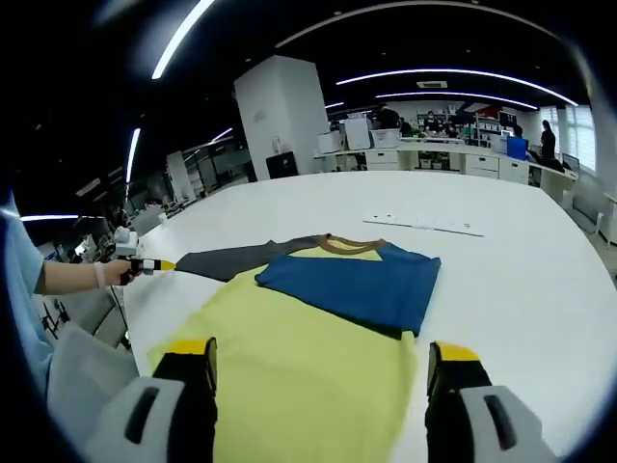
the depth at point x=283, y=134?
Somewhere near 246.0 cm.
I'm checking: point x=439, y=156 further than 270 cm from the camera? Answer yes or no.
Yes
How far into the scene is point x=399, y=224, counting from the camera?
Depth: 43.2 cm.
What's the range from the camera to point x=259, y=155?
I'd estimate 283.7 cm.
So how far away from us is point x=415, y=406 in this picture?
It's 13.2 cm away.
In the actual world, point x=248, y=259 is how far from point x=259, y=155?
289.3 cm
